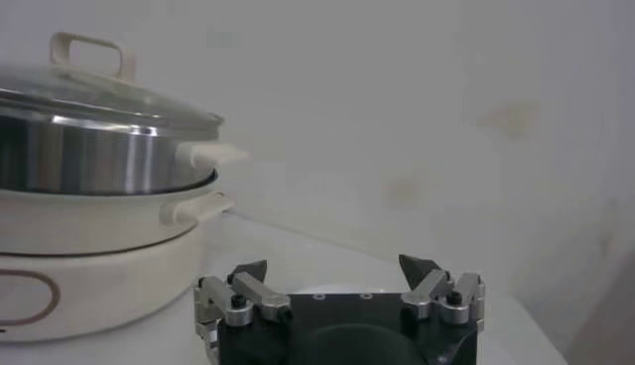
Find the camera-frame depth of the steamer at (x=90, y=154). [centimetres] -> 26.4 centimetres
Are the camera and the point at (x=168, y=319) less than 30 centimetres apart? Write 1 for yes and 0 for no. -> 0
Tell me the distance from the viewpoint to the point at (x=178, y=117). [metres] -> 0.318 metres
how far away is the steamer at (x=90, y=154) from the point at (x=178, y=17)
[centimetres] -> 54.7 centimetres
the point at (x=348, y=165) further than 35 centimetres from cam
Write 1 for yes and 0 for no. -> 1
